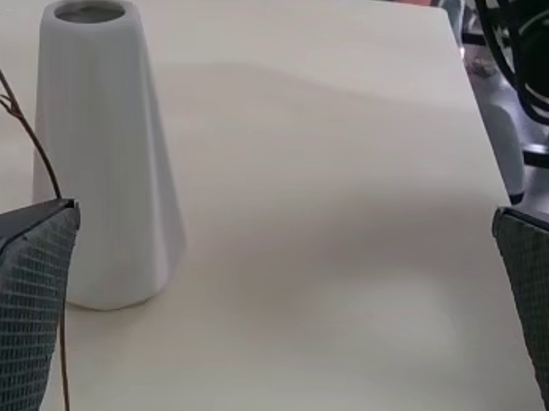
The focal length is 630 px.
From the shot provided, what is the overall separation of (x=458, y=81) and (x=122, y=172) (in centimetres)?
42.8

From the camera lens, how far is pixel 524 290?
97 millimetres

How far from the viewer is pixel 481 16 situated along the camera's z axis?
0.366 metres

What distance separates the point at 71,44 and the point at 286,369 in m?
0.188

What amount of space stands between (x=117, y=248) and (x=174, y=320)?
0.182ft

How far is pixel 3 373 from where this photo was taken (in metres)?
0.071

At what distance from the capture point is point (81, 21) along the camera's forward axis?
28.1 centimetres

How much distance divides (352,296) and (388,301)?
2.1cm

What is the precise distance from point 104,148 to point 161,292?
10.1 cm

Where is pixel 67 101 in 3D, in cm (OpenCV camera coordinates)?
(-9.5, -4.8, 28.0)

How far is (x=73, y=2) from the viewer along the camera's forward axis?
276 mm

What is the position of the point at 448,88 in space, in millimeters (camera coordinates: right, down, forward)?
(165, -112, 602)

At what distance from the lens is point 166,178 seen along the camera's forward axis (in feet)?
1.036

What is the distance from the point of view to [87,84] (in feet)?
0.899

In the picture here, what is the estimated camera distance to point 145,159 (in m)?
0.291

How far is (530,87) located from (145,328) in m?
0.273

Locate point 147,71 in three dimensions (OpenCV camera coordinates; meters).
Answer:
(-0.059, -0.062, 0.283)

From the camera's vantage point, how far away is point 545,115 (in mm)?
454
